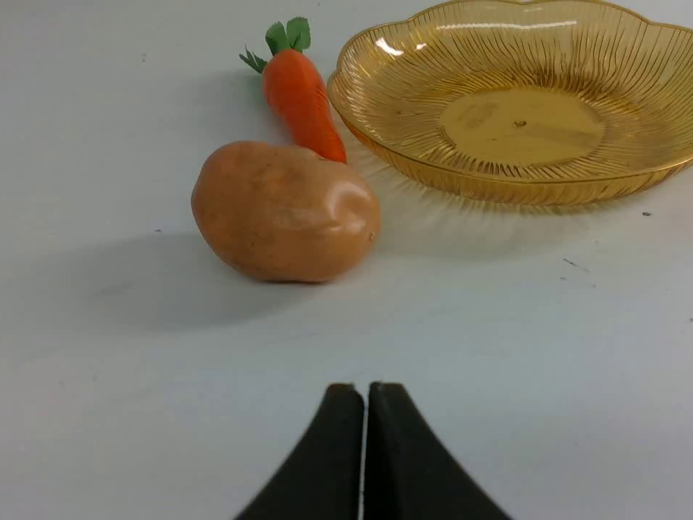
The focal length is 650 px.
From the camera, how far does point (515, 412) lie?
266 mm

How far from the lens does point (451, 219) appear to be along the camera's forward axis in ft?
1.195

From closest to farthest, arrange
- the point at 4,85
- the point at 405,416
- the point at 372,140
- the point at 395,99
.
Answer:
the point at 405,416 → the point at 372,140 → the point at 395,99 → the point at 4,85

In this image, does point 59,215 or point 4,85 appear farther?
point 4,85

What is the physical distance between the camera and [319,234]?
0.289 metres

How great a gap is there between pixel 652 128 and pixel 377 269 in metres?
0.208

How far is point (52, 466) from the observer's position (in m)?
0.258

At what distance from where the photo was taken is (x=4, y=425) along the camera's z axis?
0.275 metres

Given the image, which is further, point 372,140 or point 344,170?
point 372,140

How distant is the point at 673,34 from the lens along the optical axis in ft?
1.410

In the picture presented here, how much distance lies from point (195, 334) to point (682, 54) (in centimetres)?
34.9

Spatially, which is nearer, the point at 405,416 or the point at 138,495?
the point at 405,416

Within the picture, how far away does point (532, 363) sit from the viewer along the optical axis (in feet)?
0.934

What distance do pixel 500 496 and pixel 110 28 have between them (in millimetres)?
544

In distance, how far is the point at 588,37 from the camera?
1.527ft

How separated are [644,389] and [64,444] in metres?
0.240

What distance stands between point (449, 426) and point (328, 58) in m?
0.359

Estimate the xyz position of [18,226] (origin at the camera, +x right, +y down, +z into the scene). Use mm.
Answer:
(-189, -19, 379)

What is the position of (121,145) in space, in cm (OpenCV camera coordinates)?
(-15.1, -7.7, 44.1)

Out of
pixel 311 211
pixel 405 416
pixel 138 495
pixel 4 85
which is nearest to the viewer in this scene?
pixel 405 416

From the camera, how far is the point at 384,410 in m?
0.102

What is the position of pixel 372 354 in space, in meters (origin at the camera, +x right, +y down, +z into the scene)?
(0.012, 0.043, 0.293)
